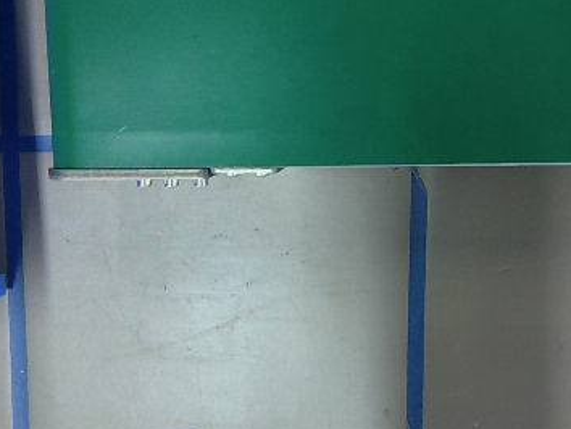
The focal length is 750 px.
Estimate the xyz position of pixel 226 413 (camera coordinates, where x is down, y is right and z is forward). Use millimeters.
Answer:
(122, -35, 471)

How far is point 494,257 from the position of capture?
0.438 meters

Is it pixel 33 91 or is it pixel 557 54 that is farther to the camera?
pixel 33 91

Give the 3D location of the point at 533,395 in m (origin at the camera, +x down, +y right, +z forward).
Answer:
(0.111, 0.151, 0.448)

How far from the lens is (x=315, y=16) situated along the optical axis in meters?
0.363

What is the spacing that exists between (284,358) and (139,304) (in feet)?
0.306

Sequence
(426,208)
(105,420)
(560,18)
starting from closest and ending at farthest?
(560,18), (426,208), (105,420)

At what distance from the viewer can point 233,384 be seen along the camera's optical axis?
18.42 inches

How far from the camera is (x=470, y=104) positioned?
0.359 meters

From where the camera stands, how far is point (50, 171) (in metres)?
0.387

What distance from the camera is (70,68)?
0.379 meters

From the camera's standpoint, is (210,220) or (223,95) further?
(210,220)

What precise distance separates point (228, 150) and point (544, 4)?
0.561ft

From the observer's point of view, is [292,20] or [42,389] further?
[42,389]

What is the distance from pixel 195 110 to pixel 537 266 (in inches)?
8.67

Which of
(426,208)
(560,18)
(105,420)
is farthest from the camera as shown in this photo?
(105,420)

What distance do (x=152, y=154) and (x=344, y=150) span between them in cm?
9.5

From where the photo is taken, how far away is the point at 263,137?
0.372 metres

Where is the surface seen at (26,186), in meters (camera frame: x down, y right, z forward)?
(-0.017, -0.152, 0.463)

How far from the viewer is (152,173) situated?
0.381 metres

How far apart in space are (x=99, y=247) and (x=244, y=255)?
8.7 cm

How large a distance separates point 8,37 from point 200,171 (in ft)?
0.525

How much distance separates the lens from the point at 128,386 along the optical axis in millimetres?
475
